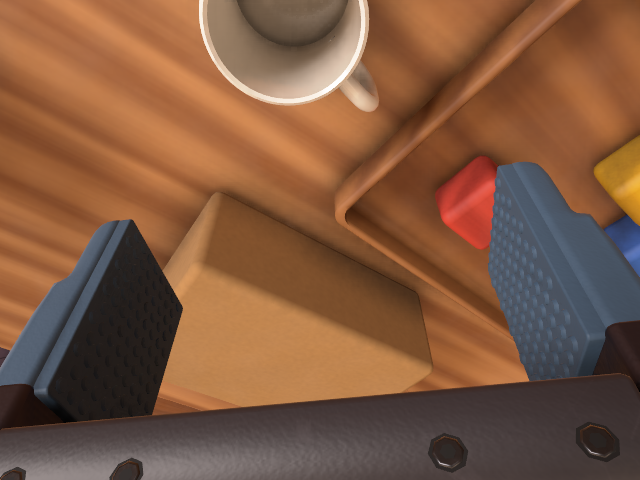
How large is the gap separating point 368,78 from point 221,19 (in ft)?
0.325

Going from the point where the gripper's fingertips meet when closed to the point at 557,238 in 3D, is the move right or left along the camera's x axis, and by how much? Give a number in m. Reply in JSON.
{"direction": "right", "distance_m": 0.047}

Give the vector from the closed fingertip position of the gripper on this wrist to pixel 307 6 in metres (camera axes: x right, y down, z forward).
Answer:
(-0.008, -0.154, 0.171)

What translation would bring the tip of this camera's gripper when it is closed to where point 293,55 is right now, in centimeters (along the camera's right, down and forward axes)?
(-1.7, -12.4, 17.6)

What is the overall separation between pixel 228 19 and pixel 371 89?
96 mm

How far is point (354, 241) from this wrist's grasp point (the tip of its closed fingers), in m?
0.317

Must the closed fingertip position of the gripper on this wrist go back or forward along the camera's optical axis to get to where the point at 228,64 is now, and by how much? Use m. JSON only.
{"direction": "forward", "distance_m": 0.123}

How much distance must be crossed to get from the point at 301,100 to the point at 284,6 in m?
0.086

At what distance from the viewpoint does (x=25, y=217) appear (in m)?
0.428

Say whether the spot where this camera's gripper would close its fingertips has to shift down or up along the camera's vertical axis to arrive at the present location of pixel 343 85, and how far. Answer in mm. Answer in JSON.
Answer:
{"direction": "up", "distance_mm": 91}

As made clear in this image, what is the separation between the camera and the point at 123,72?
0.338 metres

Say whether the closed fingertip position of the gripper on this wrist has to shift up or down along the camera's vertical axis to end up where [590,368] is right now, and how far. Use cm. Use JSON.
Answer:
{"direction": "down", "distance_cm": 2.1}

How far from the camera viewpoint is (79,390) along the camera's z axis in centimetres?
9.5

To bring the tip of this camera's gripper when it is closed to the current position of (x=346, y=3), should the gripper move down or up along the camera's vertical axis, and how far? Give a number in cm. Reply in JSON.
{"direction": "up", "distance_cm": 15.6}

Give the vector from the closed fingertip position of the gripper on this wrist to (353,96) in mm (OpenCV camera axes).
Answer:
(20, -85, 139)

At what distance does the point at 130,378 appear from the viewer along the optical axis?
0.112 metres

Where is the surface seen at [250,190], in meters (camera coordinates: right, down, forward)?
(-0.061, -0.044, 0.407)

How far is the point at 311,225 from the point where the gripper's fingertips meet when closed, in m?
0.302

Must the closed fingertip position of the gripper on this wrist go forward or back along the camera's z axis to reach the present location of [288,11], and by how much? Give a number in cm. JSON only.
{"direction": "forward", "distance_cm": 17.3}

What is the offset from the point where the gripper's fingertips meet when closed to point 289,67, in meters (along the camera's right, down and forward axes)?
(-0.019, -0.111, 0.162)
